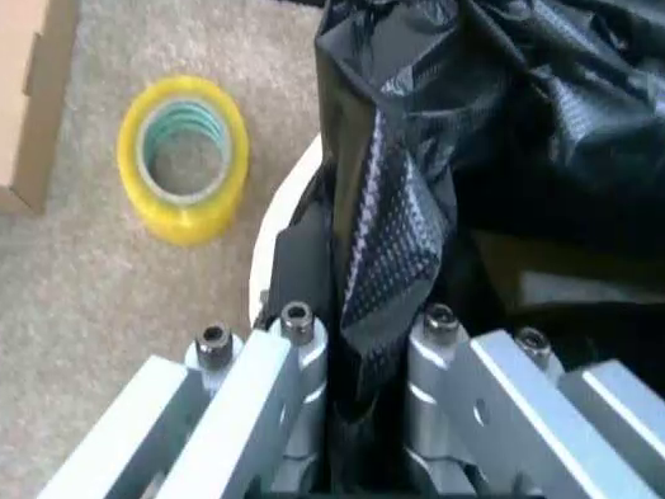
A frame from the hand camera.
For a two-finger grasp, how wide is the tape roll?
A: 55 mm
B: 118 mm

B

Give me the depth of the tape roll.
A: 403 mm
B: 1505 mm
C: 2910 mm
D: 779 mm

A

